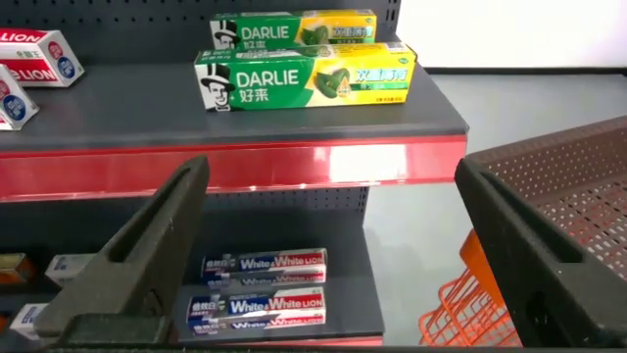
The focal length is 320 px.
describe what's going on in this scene Two dark gripper fingers frame a dark shelving unit with a red front edge. Boxes with bright packaging sit on the upper and lower shelves. Off to the right there's a brown perforated surface and an orange basket on a pale floor.
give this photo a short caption A gripper reaches toward store shelves stocked with boxed toothpaste.
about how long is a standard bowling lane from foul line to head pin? 60 feet
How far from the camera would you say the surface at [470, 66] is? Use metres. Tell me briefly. About 2.94 m.
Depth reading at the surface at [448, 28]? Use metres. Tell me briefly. Estimated at 2.70 m.
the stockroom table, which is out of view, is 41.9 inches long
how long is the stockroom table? 41.9 inches
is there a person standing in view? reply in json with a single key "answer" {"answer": "no"}
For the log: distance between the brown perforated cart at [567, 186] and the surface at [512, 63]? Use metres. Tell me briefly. Around 3.09 m, point to point.
